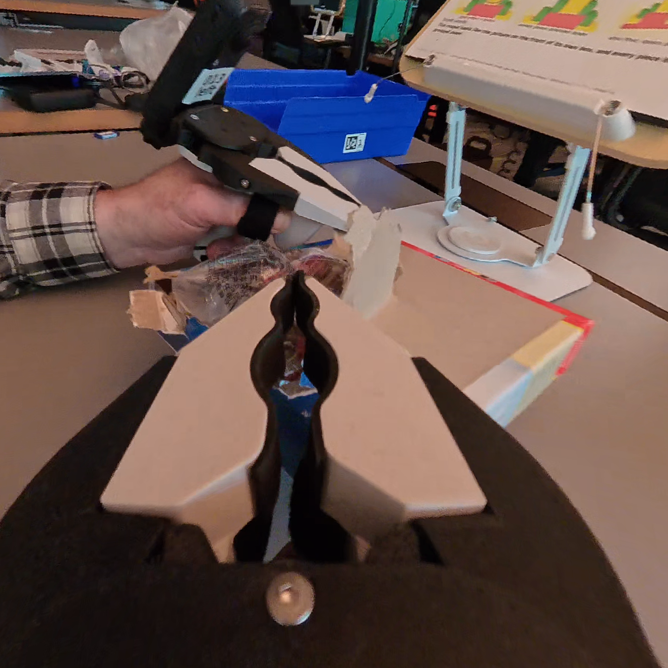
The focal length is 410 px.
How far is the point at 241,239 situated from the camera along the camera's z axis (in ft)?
1.03

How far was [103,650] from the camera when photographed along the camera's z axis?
44 mm

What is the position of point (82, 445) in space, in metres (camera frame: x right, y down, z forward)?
(-0.046, 0.020, 0.069)

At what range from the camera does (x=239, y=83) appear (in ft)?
2.24

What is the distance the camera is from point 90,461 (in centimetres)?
6.7

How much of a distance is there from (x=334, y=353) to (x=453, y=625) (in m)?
0.06

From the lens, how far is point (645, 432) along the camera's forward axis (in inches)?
12.56

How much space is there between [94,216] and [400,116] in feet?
1.83

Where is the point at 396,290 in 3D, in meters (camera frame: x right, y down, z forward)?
(0.034, -0.027, 0.246)

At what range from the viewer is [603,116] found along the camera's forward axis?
31.0 cm

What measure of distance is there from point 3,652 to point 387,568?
4.5cm

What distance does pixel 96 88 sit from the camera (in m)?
0.65

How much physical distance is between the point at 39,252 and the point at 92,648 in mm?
334

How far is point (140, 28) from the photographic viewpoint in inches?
31.21

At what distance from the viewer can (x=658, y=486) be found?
28.5 centimetres

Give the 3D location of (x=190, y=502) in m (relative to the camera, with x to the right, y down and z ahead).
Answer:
(-0.023, 0.026, 0.063)
